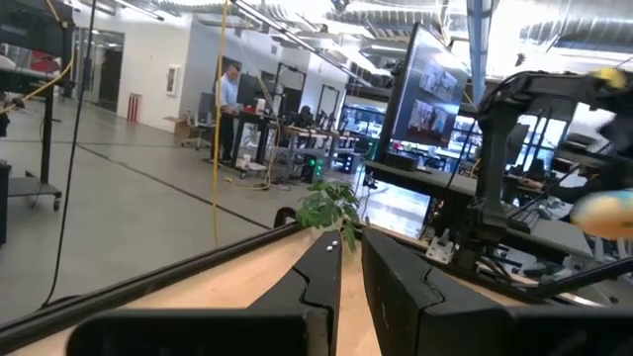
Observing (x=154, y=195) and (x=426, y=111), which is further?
(x=154, y=195)

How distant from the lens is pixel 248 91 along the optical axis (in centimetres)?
443.3

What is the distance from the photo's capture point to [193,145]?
18.190ft

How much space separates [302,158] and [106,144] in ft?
9.298

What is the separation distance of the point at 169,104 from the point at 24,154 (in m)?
2.667

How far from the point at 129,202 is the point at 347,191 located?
106.92 inches

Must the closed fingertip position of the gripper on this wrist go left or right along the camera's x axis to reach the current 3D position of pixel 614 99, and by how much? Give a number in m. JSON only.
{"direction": "right", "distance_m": 0.409}

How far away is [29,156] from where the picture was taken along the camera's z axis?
3187mm

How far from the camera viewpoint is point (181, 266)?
1.578 ft

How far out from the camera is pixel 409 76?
1.189 meters

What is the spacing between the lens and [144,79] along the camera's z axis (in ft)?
18.396

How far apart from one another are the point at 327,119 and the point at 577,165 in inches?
180.49

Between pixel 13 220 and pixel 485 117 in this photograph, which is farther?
pixel 13 220

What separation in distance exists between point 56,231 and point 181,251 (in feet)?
2.648

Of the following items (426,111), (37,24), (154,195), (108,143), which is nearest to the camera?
(426,111)

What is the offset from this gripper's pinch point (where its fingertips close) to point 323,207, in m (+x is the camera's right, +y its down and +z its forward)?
(0.000, 0.038, 0.593)

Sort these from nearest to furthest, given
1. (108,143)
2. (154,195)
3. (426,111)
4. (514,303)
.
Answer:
(514,303)
(426,111)
(154,195)
(108,143)

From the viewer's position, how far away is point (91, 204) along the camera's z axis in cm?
262.1

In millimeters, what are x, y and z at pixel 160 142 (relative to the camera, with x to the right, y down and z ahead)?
(-2598, -628, 5230)

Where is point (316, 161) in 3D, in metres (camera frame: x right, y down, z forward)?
(-0.046, -0.291, 4.801)

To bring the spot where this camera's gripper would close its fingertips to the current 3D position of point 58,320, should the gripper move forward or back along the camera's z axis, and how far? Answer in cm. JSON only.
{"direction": "forward", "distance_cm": 22.9}

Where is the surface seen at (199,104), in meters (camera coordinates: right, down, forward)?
(-2.093, -1.343, 5.579)

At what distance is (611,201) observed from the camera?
1.241 feet

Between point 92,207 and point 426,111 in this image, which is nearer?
point 426,111

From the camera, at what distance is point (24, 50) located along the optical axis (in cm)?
206.7

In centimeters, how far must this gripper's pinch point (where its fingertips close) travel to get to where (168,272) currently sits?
43.2

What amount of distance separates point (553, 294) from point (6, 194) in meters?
2.576
